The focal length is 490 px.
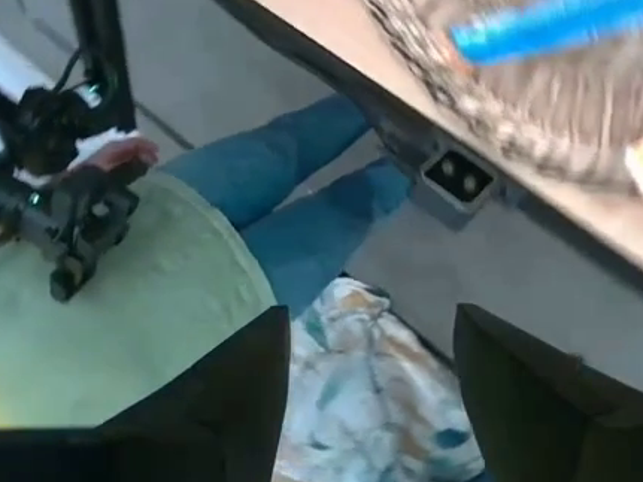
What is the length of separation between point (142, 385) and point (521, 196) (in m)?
0.437

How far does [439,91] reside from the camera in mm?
340

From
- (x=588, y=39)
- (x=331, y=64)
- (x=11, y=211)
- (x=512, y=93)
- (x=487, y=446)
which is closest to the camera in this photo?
(x=487, y=446)

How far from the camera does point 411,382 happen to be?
5.734 ft

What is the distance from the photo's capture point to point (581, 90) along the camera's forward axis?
28.0 cm

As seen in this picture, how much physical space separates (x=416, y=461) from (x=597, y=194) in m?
1.556

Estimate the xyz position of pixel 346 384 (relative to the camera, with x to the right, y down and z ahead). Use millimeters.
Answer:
(89, 495, 1674)

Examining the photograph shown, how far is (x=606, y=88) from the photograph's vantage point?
0.889 feet

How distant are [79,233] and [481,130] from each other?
439 mm

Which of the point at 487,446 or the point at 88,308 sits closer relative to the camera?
the point at 487,446

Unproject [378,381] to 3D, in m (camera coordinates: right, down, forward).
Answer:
(0.202, 0.496, 1.711)

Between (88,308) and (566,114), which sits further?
(88,308)

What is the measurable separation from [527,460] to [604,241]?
301 mm

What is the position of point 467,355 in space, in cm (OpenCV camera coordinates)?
(2.8, 2.2, 9.3)

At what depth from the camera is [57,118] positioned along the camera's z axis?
58.7cm

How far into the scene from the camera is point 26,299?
55.7cm

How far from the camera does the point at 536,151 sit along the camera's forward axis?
1.036 feet

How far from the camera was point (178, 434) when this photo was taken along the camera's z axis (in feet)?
0.174

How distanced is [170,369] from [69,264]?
0.167 m

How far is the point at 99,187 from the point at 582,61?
1.611 ft

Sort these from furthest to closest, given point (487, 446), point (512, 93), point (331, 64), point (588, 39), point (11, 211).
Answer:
point (11, 211), point (331, 64), point (512, 93), point (588, 39), point (487, 446)

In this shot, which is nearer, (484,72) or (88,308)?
(484,72)

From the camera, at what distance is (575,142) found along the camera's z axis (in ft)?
0.979
